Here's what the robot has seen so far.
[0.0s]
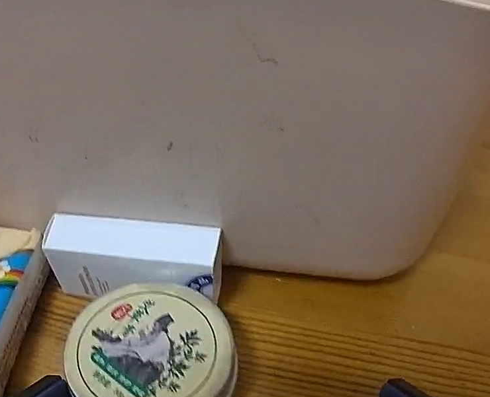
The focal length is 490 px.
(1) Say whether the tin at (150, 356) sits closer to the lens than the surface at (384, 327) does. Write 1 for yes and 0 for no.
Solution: 1
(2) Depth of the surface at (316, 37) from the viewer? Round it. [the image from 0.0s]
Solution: around 4 inches
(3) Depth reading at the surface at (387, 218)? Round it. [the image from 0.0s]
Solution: around 6 inches
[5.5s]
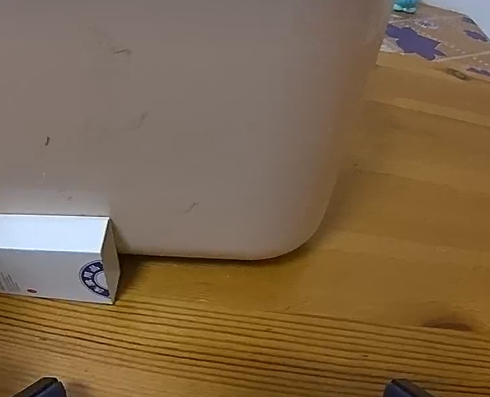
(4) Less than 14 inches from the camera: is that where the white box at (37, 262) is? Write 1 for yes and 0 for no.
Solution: 1
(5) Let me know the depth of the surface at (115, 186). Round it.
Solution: around 6 inches
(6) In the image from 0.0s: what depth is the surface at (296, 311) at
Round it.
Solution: around 7 inches
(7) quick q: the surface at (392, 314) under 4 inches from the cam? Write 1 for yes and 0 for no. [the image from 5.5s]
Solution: 0
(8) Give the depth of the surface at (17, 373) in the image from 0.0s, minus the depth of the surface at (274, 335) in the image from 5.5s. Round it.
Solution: -1 inch
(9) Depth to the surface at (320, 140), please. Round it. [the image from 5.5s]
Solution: around 6 inches
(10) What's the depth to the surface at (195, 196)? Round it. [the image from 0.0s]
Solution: around 6 inches
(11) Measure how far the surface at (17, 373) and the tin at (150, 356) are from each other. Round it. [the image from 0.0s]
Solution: around 2 inches
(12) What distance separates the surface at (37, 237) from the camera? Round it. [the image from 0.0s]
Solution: around 7 inches
